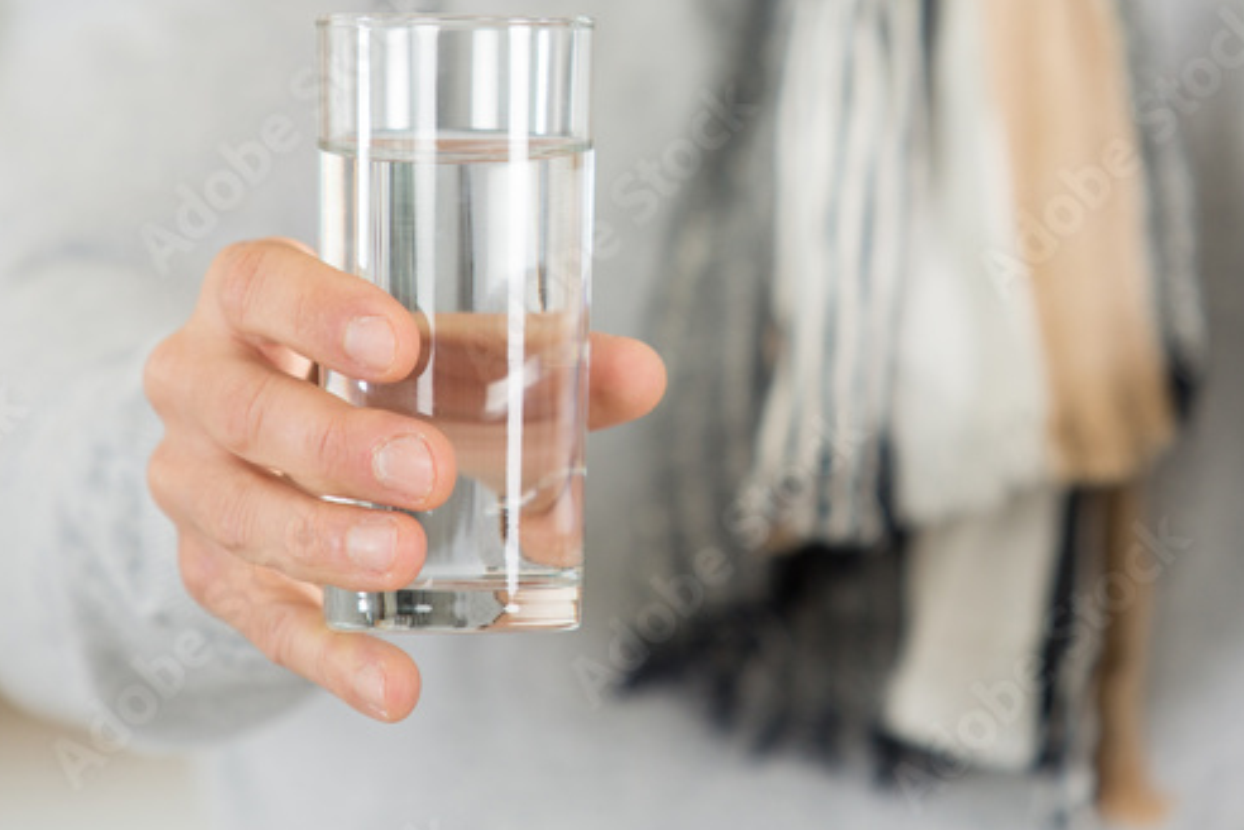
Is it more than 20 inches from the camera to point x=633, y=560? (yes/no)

yes

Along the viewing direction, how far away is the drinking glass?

27.7 inches

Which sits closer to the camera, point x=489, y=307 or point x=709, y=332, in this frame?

point x=489, y=307

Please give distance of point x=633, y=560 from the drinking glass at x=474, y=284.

13.0 inches

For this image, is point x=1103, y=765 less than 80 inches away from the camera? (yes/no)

yes

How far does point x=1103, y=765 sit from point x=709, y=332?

7.6 inches

